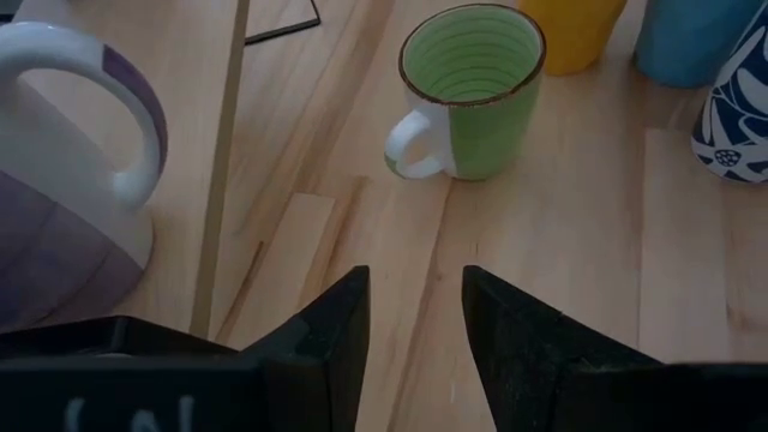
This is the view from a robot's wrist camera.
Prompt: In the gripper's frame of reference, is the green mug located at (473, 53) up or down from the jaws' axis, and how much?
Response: A correction of 2.8 in up.

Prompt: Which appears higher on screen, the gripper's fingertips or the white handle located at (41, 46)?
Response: The white handle located at (41, 46) is higher in the photo.

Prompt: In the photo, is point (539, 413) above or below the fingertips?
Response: Point (539, 413) appears below the fingertips in the photo.

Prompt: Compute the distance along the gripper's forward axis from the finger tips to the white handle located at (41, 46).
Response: I'd say 0.3 in.

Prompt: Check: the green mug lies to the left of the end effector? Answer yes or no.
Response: no

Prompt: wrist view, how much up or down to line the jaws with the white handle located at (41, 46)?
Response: Jog 2.5 in up.

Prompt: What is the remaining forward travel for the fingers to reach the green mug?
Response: The green mug: 7.6 in.

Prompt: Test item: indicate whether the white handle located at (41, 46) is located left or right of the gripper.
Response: left

